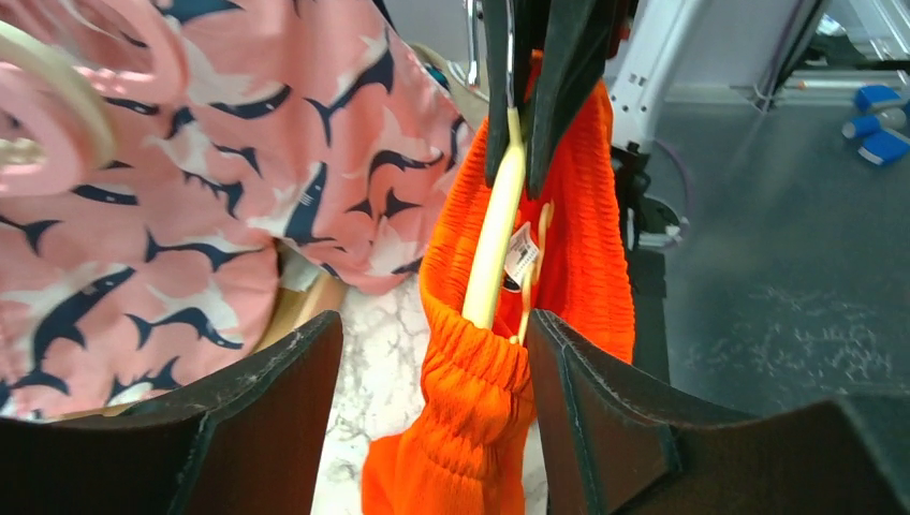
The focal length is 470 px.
Question: Left or right of the claw is the small white label seen at (x=523, y=252)?
A: right
B: left
Answer: A

Question: How far does the hand have to reach forward to get level with the small white label seen at (x=523, y=252)?
A: 0.093 meters
B: 0.065 meters
Answer: A

